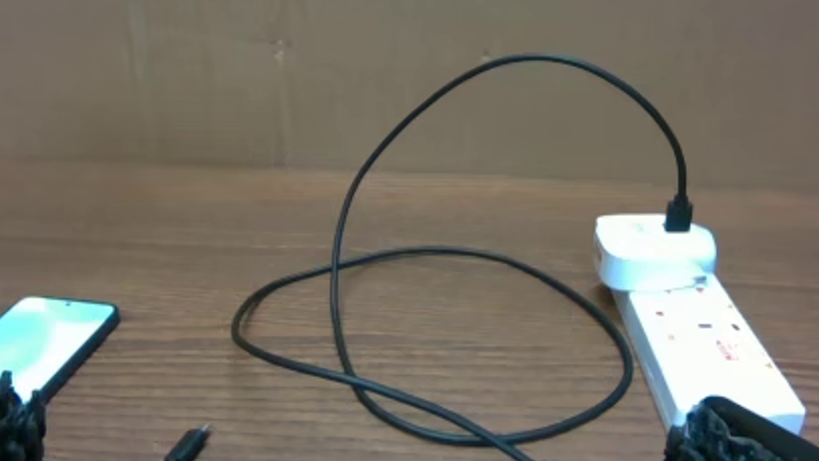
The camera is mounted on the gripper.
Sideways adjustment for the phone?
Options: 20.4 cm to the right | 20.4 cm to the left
20.4 cm to the left
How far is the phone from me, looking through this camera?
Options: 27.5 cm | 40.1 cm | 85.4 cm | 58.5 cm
40.1 cm
